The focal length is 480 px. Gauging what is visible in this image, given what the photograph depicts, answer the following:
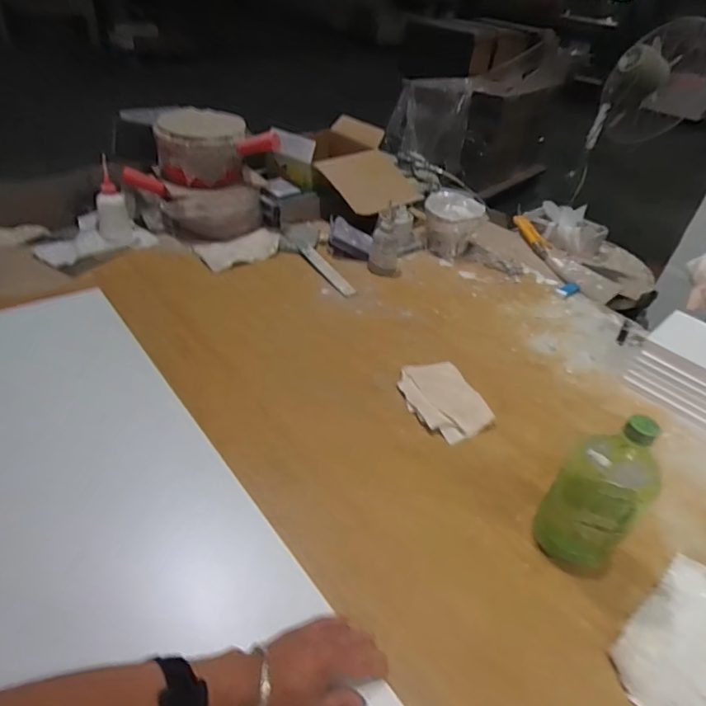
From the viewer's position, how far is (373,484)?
0.655 m

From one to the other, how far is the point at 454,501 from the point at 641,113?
7.591ft

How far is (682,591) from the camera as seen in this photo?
0.559 m

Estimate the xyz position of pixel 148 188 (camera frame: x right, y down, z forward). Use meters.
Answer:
(-0.505, -0.406, 1.186)

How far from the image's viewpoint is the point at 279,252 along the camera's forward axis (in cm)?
112.4

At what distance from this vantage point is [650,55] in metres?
2.032

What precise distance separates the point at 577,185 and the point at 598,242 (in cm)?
134.1

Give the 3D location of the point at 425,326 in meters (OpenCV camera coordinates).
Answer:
(0.140, -0.052, 0.932)

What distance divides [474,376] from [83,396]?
0.865 metres

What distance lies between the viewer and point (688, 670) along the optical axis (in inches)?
19.38

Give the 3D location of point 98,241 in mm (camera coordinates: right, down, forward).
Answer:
(-605, -266, 1143)

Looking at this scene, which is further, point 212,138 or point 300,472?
point 212,138

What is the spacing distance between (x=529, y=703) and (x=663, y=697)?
135 millimetres

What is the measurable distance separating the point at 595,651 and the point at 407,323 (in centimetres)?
58.8

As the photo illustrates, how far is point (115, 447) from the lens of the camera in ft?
3.940

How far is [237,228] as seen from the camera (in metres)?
1.190

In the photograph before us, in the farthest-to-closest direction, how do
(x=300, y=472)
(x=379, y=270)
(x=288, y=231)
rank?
(x=288, y=231), (x=379, y=270), (x=300, y=472)

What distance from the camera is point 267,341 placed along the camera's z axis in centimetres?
83.8

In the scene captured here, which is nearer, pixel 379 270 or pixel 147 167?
pixel 379 270

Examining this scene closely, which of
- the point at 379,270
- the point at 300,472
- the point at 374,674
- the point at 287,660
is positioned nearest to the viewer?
the point at 287,660

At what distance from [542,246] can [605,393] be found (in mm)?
512

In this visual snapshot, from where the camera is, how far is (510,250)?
47.98 inches

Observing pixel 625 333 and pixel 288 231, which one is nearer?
pixel 625 333
